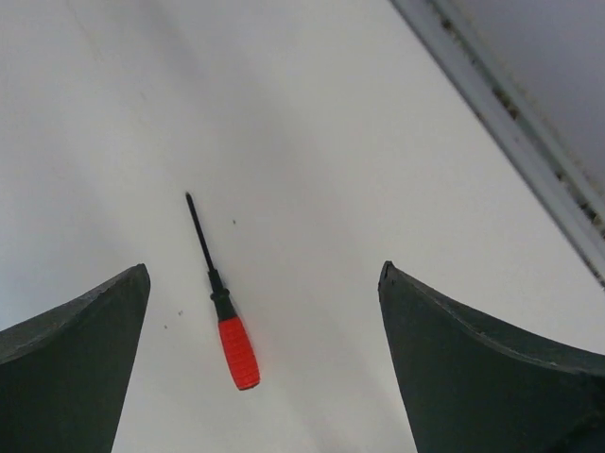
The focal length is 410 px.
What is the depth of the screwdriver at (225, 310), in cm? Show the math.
Physical size ≈ 16.7 cm
Opposite edges: (189, 194), (250, 388)
Apparent size = √((250 - 189)² + (388 - 194)²) = 203 px
Depth = focal length × physical size / apparent size = 410 × 16.7 / 203 = 33.7 cm
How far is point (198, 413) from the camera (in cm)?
34.7
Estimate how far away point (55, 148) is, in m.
0.368
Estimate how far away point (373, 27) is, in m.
0.325
